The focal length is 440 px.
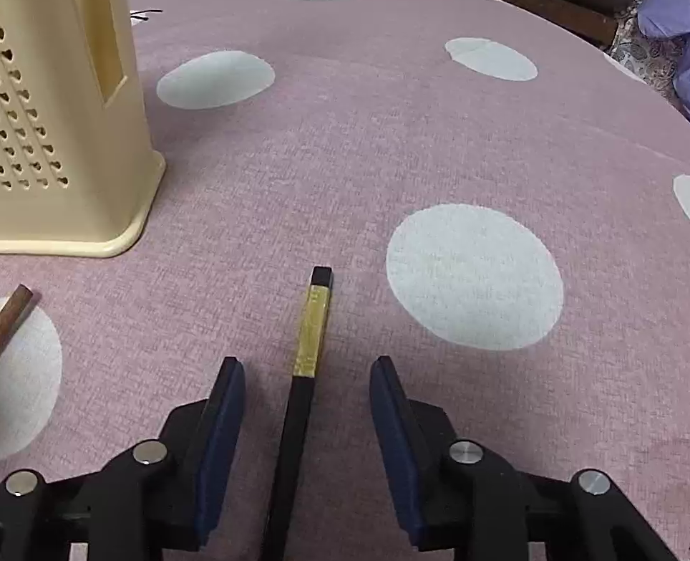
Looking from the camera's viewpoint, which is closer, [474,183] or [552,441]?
[552,441]

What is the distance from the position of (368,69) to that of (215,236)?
0.155 m

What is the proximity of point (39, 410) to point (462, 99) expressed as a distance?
25.5cm

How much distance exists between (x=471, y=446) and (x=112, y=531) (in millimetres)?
67

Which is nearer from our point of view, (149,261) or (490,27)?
(149,261)

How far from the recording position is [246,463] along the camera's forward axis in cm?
11.4

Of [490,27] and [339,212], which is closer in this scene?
[339,212]

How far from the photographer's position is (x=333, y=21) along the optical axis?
0.969 feet

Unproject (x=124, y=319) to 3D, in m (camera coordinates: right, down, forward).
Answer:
(-0.075, 0.014, 0.137)

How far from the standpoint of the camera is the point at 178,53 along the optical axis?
0.256m

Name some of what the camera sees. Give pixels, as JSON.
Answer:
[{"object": "gold band", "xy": [306, 369]}]

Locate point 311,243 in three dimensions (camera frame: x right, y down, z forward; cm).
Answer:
(-1.2, -1.4, 16.2)

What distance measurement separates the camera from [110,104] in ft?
0.409

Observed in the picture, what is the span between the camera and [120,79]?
131 millimetres

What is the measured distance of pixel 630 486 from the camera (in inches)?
4.40

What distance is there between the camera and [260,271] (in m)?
0.153

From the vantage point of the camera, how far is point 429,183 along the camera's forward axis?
18.7cm

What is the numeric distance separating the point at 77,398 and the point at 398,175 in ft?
0.507
